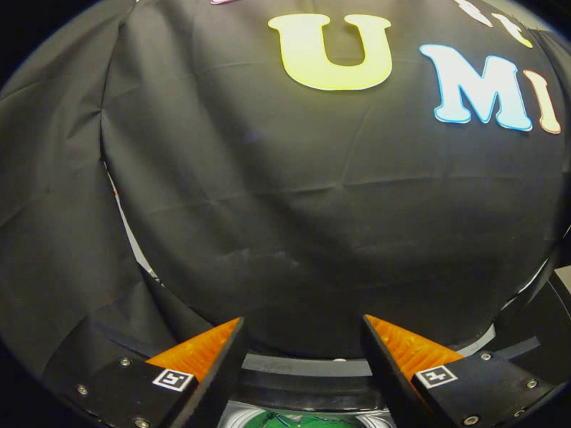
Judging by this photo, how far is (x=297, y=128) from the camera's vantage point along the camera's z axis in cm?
52.3

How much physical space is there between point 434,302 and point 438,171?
20.40 inches

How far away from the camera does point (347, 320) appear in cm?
67.9

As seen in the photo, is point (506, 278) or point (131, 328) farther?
point (506, 278)

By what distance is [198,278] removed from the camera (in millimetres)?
597

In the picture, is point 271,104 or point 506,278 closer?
point 271,104

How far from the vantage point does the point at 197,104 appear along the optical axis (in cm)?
47.9

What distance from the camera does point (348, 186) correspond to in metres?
0.56

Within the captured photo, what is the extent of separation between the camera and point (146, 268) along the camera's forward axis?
57.8 centimetres

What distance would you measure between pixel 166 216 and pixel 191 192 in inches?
3.65

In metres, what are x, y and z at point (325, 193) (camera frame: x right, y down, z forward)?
(0.095, -0.058, 0.565)

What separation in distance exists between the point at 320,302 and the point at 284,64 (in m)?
0.77

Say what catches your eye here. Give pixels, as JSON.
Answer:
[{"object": "washing machine", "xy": [302, 389]}]

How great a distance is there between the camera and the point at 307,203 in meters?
0.57

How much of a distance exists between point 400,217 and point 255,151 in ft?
1.38

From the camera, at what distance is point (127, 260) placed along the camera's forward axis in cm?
50.4

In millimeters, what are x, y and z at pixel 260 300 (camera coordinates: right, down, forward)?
(-78, 288, 642)
